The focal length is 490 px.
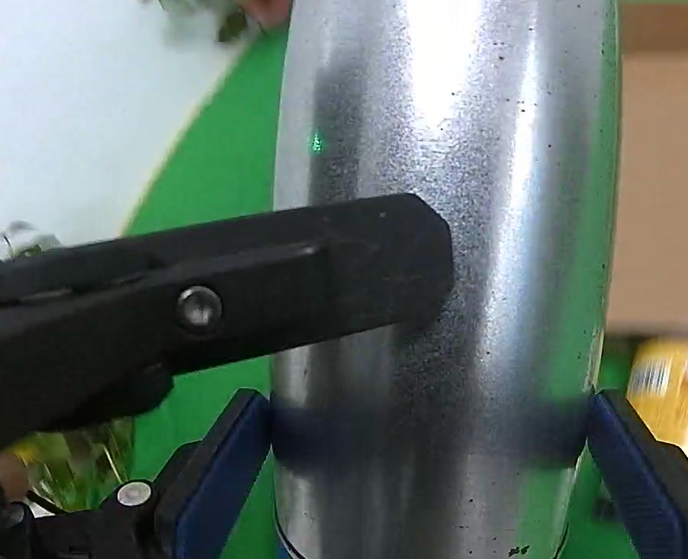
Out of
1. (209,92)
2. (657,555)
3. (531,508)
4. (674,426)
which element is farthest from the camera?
(209,92)

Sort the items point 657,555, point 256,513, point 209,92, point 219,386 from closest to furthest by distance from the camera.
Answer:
point 657,555 → point 256,513 → point 219,386 → point 209,92

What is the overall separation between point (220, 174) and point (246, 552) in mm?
550

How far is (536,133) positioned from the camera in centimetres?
7.9

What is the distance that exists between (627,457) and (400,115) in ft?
0.258

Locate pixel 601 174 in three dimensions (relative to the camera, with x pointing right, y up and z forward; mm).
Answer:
(50, 21, 86)

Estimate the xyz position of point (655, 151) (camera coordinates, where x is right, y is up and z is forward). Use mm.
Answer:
(257, 107, 340)

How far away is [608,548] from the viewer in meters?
0.233

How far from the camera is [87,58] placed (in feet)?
2.567

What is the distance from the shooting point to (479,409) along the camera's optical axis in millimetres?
84

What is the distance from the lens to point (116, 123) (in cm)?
86.1

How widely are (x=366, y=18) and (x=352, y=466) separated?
0.086m

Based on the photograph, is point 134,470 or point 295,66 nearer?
point 295,66

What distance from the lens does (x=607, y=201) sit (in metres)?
0.089

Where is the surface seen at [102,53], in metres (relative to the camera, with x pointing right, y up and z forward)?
(-0.493, 0.427, 0.804)

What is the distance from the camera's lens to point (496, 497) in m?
0.087

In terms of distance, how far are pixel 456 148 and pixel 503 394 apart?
45mm

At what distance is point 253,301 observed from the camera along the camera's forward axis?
0.213 ft

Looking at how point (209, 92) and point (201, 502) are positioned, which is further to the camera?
point (209, 92)

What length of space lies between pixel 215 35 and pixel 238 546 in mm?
1011

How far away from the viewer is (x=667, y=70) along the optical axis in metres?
0.369
